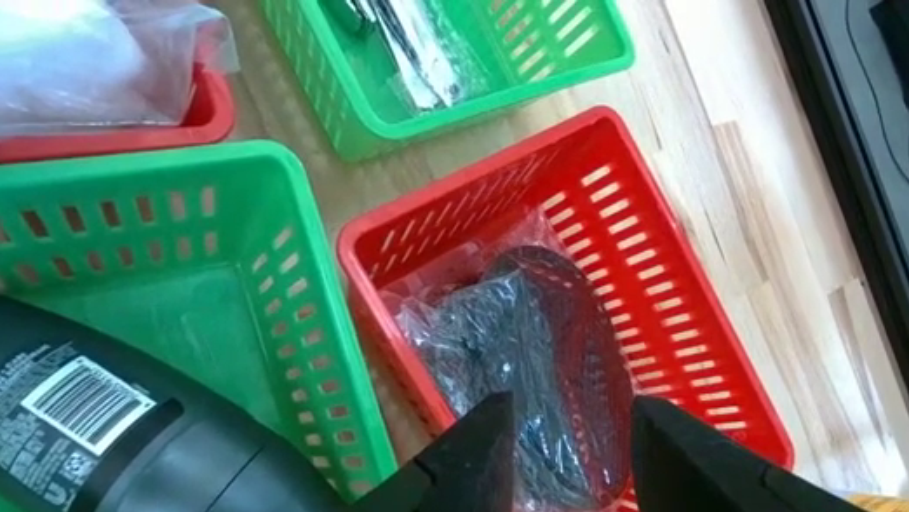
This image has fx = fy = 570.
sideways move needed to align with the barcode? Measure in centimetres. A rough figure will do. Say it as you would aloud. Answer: Eleven centimetres to the left
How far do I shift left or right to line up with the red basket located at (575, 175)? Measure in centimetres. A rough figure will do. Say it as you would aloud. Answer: One centimetre to the right
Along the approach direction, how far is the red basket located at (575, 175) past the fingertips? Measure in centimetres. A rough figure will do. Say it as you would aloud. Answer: Twelve centimetres
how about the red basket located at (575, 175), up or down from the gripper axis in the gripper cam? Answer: Up
